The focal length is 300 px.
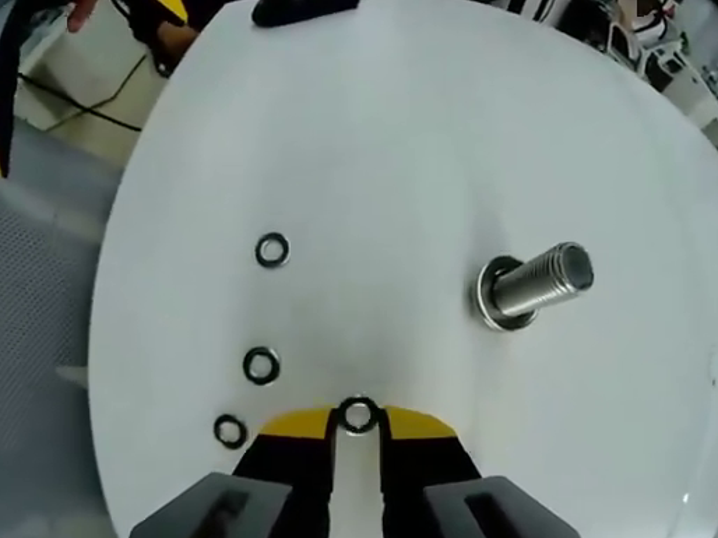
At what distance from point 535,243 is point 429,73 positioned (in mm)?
150

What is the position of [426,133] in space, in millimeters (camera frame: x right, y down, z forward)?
(44, -86, 172)

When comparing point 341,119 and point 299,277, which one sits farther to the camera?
point 341,119

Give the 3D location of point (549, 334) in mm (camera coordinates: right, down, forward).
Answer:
(108, 36, 140)

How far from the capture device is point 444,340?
0.139m

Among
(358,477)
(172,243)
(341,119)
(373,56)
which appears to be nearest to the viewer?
(358,477)

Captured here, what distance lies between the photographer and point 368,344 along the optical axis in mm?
138

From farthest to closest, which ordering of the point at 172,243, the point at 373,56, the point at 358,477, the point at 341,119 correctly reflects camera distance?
the point at 373,56 > the point at 341,119 > the point at 172,243 > the point at 358,477

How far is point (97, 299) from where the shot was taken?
0.462 feet

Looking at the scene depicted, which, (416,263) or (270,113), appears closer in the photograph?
(416,263)

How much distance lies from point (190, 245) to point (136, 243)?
4.6 centimetres

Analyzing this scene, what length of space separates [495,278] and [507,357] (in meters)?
0.045

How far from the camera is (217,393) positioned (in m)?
0.129

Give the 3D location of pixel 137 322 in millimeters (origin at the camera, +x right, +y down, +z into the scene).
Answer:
(-131, 30, 138)

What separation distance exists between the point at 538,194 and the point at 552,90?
14.4 centimetres

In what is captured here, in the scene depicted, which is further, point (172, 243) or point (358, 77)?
point (358, 77)

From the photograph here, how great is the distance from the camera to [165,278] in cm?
14.5

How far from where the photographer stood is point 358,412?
0.126 metres

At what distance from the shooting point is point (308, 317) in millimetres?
141

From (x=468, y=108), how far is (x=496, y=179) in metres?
0.062

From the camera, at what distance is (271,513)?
0.044 metres

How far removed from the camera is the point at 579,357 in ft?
0.446

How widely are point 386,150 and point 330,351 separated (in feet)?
0.388
